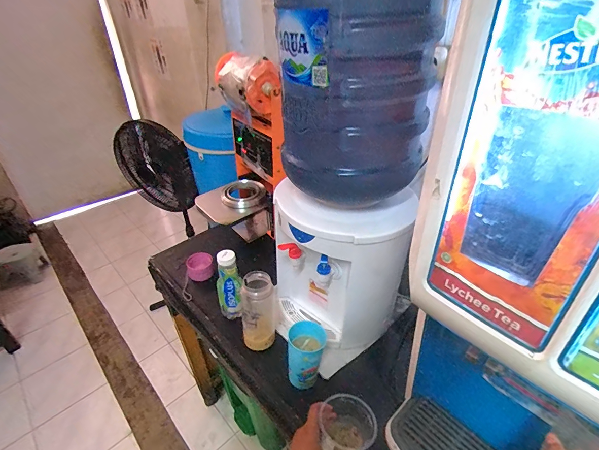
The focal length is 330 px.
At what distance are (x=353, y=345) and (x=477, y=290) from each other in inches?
19.86

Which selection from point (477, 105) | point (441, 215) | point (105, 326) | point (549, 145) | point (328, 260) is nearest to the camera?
point (549, 145)

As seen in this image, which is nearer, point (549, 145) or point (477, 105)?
point (549, 145)

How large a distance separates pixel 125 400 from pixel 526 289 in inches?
69.53

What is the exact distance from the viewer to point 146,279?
7.113 feet

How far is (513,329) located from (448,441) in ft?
1.066

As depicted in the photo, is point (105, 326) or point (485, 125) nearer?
point (485, 125)

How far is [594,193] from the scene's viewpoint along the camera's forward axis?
21.0 centimetres

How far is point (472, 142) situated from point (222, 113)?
112.7cm

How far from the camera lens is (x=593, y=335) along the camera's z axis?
0.240 metres

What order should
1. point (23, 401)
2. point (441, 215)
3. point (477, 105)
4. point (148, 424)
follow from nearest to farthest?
1. point (477, 105)
2. point (441, 215)
3. point (148, 424)
4. point (23, 401)

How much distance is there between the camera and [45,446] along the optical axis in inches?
53.71

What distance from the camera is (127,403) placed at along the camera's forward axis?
149.4 centimetres

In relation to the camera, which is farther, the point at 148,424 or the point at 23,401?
the point at 23,401

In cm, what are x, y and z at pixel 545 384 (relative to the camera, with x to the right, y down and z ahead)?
(21.3, 13.8, 28.3)

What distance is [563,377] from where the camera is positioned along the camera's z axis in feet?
0.870

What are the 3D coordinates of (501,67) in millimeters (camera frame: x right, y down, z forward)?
(141, -109, 228)

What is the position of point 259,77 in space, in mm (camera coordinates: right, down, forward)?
(-88, -327, 725)

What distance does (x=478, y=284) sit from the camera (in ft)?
0.981

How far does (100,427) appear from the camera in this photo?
55.88 inches

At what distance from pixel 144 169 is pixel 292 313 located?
4.230 feet

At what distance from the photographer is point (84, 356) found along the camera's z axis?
1739 mm

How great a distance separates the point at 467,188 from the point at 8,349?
2.326 meters
